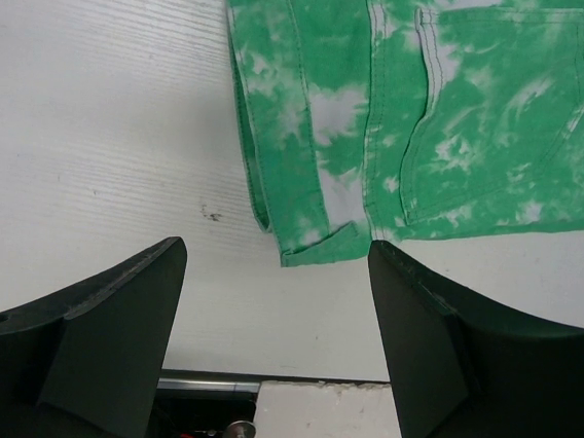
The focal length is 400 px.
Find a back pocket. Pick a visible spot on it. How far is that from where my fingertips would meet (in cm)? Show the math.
Where the fingertips would meet: at (277, 245), depth: about 14.9 cm
Back pocket: at (509, 84), depth: about 28.2 cm
Ahead = object depth - fingertip depth = 28.2 - 14.9 = 13.3 cm
Right of the fingertips: about 15.9 cm
Down from the fingertips: about -9.8 cm
Straight-line distance = sqrt(ahead^2 + right^2 + down^2) = sqrt(13.3^2 + 15.9^2 + (-9.8)^2) = 22.9 cm
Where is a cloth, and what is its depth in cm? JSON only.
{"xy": [443, 101], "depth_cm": 26.9}
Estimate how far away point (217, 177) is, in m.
0.292
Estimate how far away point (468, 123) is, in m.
0.296
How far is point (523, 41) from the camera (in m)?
0.277
